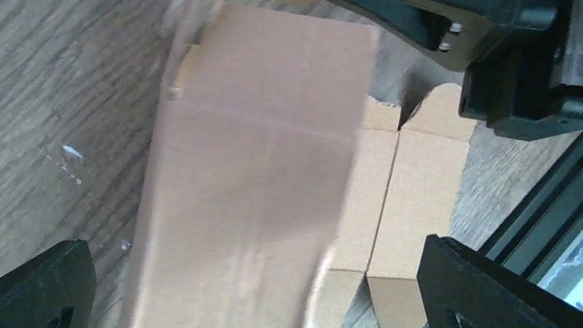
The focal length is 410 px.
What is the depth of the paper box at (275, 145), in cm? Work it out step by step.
Real span ≈ 5.8 cm
Edge pixels: (157, 123), (352, 160)
Span in pixels = √((352 - 157)² + (160 - 123)²) = 198 px
Distance = focal length × real span / span in pixels = 410 × 5.8 / 198 = 12.0 cm
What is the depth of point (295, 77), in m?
0.12
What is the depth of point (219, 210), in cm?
12.0
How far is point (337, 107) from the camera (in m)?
0.12
